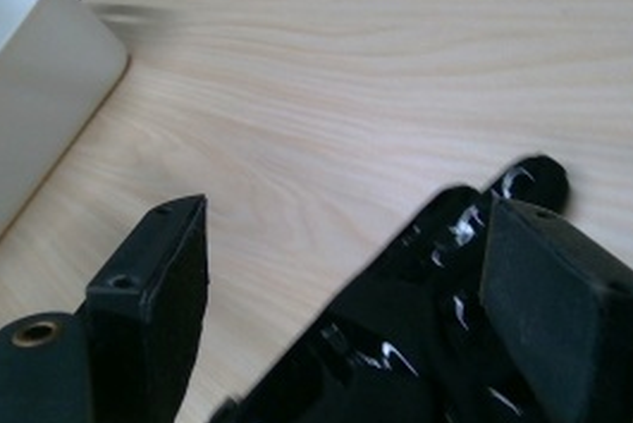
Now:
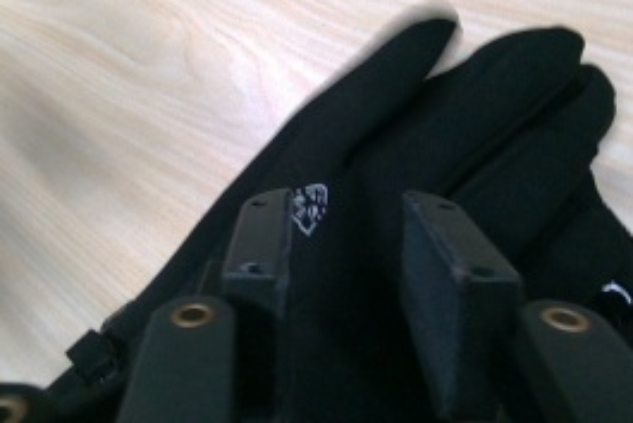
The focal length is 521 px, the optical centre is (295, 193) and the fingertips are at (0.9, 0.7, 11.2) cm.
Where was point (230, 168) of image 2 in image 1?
[289, 288]
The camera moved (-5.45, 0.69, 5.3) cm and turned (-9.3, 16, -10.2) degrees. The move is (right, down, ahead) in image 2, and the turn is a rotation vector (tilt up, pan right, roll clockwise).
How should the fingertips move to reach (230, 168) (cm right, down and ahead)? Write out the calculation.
In image 1: (289, 288)
Lens distortion: small
Corrected for the turn = (289, 288) rotated by (9.3, -16, 10.2) degrees = (131, 189)
Parallax in x = 131 − 230 = -99 px
Pixels from centre = 131 − 295 = -164 px
Depth = (focal length × move right − pixels from centre × move ahead) ÷ parallax = (521 × (-5.45) − (-164) × 5.3) ÷ (-99) = (-2839.45 − (-869.2)) ÷ (-99) = -1970.25 ÷ (-99) = 19.9 cm
Right of the camera = (x − centre x) × depth ÷ focal length = (230 − 295) × 19.9 ÷ 521 = -2.5 cm
Down from the camera = (y − centre y) × depth ÷ focal length = (168 − 193) × 19.9 ÷ 521 = -1.0 cm
From the fingertips = (right, down, depth) − fingertips = (-2.5, -1.0, 19.9) − (0.9, 0.7, 11.2) = (-3.4, -1.7, 8.7) cm
Between the fingers? no
